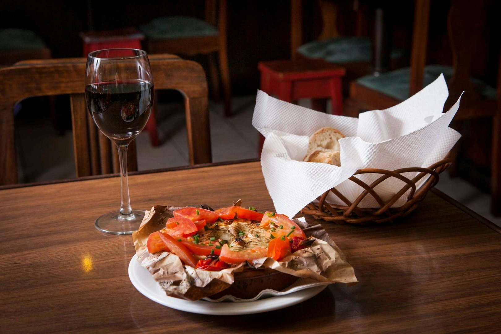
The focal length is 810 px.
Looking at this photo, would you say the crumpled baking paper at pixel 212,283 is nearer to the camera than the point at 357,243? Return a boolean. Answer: true
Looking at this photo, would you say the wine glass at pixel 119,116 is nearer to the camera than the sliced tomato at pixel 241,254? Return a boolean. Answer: false
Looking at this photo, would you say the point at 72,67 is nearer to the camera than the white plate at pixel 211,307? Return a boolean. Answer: false
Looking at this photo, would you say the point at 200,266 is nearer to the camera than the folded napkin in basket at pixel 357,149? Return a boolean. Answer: true
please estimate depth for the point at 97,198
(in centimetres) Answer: 105.2
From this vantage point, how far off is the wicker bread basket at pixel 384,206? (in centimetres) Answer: 92.3
